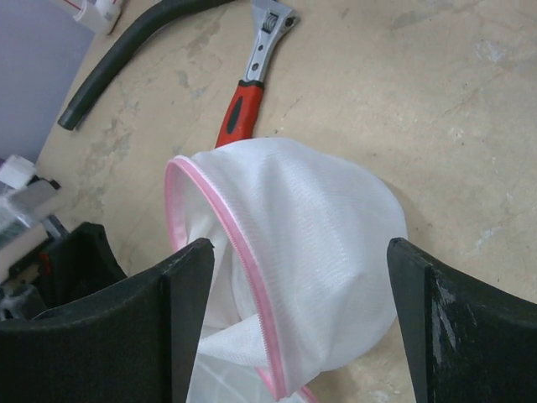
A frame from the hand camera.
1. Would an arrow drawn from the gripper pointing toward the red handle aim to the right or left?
Left
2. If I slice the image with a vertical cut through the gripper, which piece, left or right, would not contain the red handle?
Right
